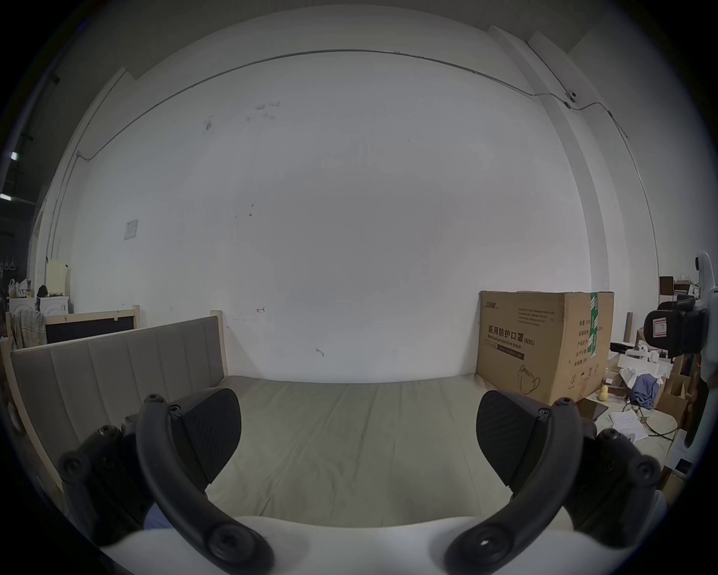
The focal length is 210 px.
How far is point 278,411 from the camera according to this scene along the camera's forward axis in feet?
2.44

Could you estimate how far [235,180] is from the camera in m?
1.09

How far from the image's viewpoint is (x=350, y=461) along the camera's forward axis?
485 millimetres

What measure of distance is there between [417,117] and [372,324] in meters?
1.42

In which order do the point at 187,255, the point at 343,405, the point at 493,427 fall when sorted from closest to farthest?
1. the point at 493,427
2. the point at 343,405
3. the point at 187,255

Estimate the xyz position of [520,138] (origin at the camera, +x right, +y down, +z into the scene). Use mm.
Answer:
(1351, -1258, 1142)

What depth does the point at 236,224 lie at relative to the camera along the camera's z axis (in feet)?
3.57

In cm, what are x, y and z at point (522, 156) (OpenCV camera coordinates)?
(129.3, -105.0, 114.1)

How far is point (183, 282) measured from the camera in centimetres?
106.7

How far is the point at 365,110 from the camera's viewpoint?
3.700 feet

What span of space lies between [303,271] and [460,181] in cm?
109.5

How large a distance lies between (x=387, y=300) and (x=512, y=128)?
1.82m

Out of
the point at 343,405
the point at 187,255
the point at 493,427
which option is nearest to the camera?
the point at 493,427

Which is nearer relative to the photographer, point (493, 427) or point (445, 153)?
point (493, 427)

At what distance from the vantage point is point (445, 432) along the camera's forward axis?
59.1cm

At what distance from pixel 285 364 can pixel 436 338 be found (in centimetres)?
85.3

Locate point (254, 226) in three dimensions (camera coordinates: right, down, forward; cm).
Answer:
(-60.4, -35.7, 109.4)

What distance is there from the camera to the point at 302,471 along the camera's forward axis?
0.43 m

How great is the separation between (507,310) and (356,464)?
0.93 m

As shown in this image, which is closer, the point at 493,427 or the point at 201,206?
the point at 493,427

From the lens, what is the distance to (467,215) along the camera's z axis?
3.719 feet

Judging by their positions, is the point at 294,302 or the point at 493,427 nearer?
the point at 493,427

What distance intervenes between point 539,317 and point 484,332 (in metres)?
0.45
